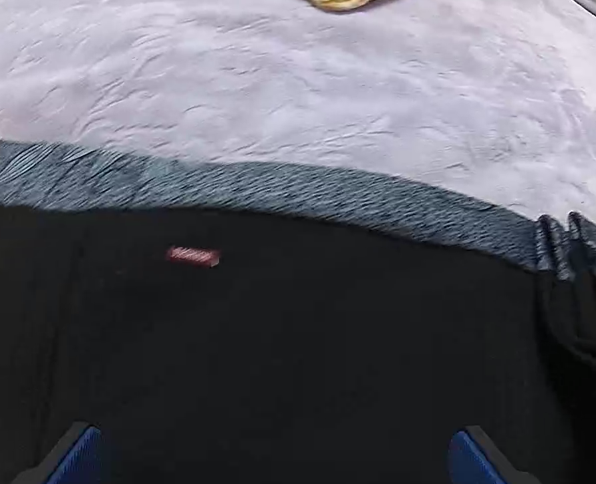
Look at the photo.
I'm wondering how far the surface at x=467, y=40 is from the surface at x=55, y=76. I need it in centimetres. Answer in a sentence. A string stretched from the surface at x=55, y=76 to the surface at x=467, y=40 would measure 35.7 cm.
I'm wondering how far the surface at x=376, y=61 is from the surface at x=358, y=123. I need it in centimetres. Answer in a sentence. A string stretched from the surface at x=358, y=123 to the surface at x=376, y=61 would measure 7.8 cm.
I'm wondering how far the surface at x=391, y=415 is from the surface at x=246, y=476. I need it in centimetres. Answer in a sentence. A string stretched from the surface at x=246, y=476 to the surface at x=391, y=415 would measure 6.9 cm.
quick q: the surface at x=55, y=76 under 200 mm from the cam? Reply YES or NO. NO.
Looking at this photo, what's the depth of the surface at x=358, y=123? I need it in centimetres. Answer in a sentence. Seen from the camera, the surface at x=358, y=123 lies at a depth of 25.9 cm.
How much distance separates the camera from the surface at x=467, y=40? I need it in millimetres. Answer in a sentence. The surface at x=467, y=40 is at a depth of 343 mm.
